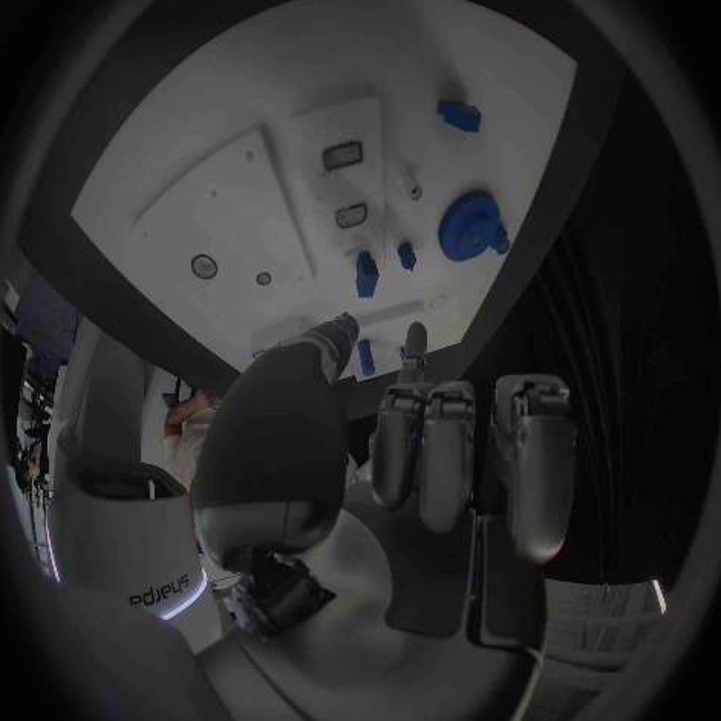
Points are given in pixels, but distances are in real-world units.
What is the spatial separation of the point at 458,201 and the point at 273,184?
0.142 m

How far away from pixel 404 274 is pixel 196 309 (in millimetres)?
215

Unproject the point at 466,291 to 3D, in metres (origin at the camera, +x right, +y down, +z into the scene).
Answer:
(0.140, -0.074, 0.246)

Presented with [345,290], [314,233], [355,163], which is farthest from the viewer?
[345,290]

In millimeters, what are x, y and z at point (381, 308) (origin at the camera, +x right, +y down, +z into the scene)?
(25, -50, 242)

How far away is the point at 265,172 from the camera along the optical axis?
0.097 m

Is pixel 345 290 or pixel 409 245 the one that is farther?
pixel 345 290

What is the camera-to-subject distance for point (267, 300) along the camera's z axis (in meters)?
0.184

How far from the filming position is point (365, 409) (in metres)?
0.595

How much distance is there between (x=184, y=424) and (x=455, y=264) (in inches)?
49.01

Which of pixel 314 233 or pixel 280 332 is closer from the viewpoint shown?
pixel 314 233

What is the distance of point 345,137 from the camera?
0.303ft

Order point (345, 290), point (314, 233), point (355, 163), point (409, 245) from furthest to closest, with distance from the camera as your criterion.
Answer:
1. point (345, 290)
2. point (409, 245)
3. point (314, 233)
4. point (355, 163)

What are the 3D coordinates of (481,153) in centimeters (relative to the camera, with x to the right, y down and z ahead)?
(9.1, -12.7, 11.0)

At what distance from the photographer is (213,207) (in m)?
0.101

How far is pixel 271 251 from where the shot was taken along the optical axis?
0.143 metres

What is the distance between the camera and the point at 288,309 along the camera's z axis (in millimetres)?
209

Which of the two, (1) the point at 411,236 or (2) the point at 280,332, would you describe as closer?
(1) the point at 411,236

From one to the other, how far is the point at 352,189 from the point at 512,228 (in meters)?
0.177

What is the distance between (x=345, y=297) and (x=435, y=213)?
11.3 cm

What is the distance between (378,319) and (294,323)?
0.321 feet

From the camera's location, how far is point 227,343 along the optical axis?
0.222 metres

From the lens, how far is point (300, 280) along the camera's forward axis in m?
0.174
